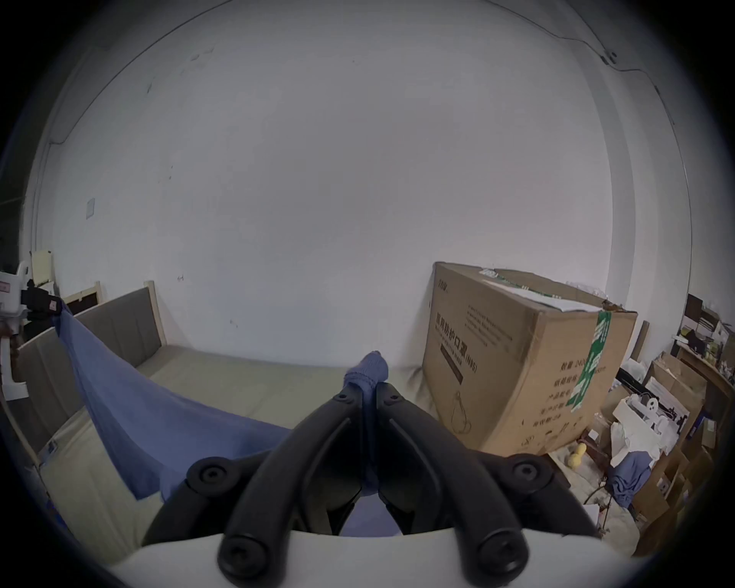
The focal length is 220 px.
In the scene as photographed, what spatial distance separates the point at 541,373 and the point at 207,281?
1276 millimetres

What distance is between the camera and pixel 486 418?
0.403 m

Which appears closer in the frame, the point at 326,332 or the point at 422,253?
the point at 422,253

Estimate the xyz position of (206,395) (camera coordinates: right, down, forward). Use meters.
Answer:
(-0.632, 0.399, 0.647)

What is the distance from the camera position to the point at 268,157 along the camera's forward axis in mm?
750

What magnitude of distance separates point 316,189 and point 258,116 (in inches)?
19.44

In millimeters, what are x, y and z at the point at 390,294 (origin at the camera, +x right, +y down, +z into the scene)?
(100, 0, 918)

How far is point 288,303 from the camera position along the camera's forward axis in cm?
91.7

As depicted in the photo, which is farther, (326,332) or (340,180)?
(326,332)

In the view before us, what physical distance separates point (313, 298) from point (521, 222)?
1.031 metres

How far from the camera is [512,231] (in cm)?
84.2

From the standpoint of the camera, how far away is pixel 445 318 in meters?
0.751

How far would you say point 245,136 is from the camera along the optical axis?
711mm

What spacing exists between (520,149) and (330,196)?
0.942 m

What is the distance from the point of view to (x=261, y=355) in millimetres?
978

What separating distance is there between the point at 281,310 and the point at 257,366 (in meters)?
0.300

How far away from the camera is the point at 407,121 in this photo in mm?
716

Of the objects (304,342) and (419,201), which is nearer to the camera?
(419,201)

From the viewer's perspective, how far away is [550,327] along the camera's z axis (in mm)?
298

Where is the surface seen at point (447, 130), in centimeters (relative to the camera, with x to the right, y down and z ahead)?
(34.4, -70.5, 72.1)

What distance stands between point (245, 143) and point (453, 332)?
1.153m
